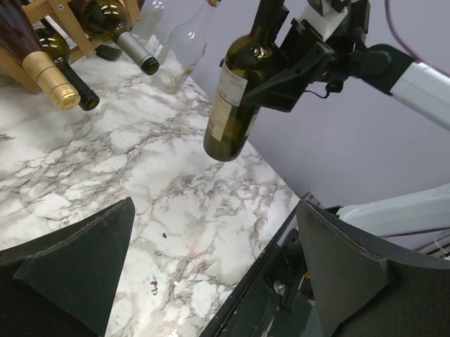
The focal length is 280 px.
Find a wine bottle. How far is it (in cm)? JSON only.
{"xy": [103, 20], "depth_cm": 41.6}
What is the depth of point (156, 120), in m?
0.613
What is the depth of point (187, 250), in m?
0.447
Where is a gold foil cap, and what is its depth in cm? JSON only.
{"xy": [38, 63], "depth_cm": 30.1}
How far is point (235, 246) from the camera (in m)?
0.518
